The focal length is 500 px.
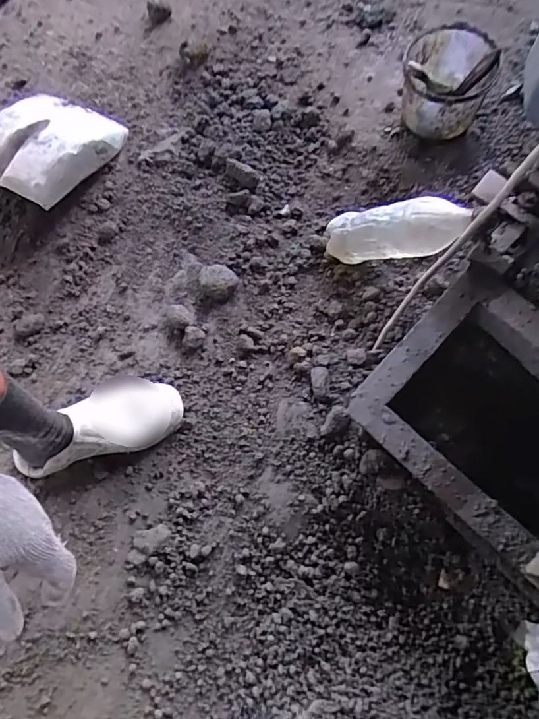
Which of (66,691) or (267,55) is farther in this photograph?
(267,55)

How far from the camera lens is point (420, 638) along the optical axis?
26.36 inches

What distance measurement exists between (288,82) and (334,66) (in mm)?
107

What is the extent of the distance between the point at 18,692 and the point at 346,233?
80.0 cm

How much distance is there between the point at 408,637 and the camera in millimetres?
666

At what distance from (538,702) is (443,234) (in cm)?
63.2

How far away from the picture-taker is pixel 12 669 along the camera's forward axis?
0.673 m

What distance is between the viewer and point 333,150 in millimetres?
941

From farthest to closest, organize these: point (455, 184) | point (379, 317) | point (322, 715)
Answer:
1. point (455, 184)
2. point (379, 317)
3. point (322, 715)

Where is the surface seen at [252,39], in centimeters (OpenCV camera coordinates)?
(-3.6, -66.1, 102.6)

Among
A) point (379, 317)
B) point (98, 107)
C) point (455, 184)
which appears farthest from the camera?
point (98, 107)

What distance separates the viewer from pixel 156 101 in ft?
3.312

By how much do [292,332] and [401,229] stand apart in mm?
224

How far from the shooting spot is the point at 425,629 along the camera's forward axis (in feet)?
2.219

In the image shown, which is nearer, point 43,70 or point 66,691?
point 66,691

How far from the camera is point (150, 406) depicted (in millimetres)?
729

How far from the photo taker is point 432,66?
34.42 inches

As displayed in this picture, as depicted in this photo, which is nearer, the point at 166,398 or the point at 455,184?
the point at 166,398

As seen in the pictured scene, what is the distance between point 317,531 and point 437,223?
0.458 m

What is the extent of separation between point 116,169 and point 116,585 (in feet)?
2.370

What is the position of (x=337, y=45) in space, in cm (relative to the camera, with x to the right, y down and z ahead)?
(13.7, -63.8, 100.8)

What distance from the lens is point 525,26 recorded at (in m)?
0.915

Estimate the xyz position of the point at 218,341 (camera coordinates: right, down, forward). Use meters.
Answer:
(-0.084, -0.030, 0.814)
